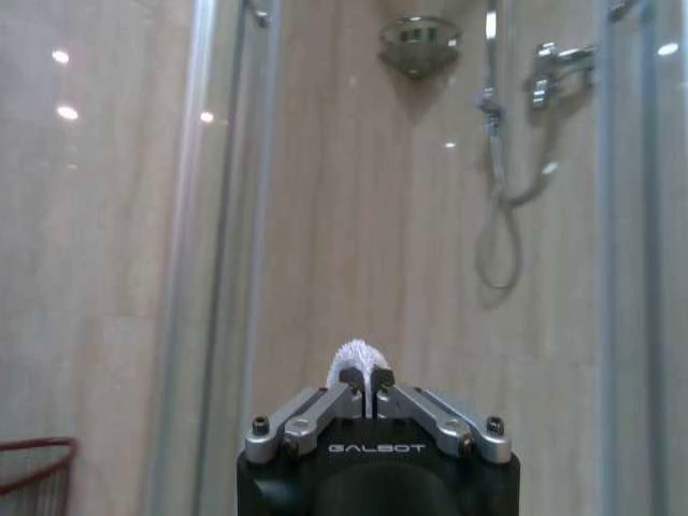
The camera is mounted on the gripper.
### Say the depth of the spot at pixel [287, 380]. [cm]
106.8 cm

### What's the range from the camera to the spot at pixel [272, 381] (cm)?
104.2 cm

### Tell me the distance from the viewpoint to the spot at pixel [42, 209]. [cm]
77.5 cm

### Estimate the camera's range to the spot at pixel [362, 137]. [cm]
127.9 cm

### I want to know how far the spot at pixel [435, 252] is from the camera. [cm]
131.9 cm

